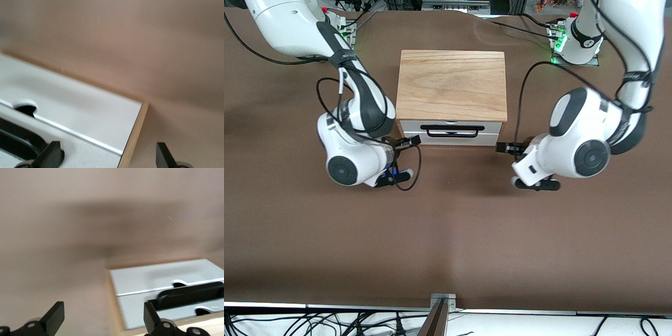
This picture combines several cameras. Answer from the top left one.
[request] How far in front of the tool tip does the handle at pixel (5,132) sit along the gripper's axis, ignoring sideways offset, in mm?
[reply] 34 mm
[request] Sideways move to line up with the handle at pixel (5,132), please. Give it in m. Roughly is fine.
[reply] Left: 0.13 m
